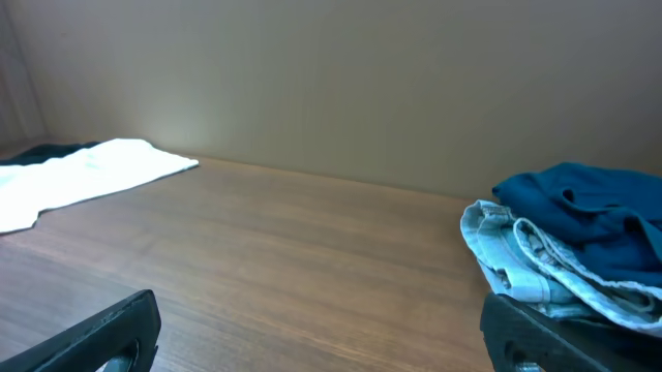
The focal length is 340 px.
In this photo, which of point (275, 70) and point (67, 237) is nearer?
point (67, 237)

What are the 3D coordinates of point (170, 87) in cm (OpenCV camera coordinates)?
(-33.3, -20.6, 70.5)

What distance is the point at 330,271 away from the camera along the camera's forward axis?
41.3 cm

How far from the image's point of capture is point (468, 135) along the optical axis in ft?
1.807

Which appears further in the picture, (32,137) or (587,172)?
(32,137)

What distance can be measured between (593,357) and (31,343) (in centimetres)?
41.7

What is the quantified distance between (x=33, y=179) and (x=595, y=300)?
2.647 ft

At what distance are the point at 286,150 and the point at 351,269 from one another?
1.103 ft

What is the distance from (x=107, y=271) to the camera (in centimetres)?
39.8

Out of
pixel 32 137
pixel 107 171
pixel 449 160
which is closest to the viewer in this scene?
pixel 449 160

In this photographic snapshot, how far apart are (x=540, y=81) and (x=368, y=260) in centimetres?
36.0

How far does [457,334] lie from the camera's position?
329 millimetres

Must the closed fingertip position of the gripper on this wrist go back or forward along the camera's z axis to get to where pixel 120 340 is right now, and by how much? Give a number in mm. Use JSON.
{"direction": "back", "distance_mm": 19}

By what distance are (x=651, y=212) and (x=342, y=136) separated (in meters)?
0.435

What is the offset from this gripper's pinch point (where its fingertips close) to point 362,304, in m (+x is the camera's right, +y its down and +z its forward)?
(0.038, 0.095, 0.269)

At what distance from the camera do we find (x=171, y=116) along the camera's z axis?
74.0 cm

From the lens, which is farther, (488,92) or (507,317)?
(488,92)

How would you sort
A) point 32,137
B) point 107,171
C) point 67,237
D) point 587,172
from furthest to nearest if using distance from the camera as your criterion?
point 32,137, point 107,171, point 67,237, point 587,172

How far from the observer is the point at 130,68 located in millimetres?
718

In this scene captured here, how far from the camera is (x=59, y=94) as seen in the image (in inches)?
32.49

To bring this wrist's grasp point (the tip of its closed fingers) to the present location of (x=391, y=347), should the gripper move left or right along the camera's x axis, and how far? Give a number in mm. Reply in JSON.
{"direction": "right", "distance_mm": 60}

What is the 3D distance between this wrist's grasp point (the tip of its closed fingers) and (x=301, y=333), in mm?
256

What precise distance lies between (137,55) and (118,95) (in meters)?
0.125

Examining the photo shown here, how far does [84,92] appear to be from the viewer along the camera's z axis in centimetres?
79.6

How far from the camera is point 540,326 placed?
7.2 centimetres

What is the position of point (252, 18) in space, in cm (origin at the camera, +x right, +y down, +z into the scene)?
(-13.0, -29.0, 58.0)

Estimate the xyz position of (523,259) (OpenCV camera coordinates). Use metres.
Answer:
(0.214, 0.082, 0.364)
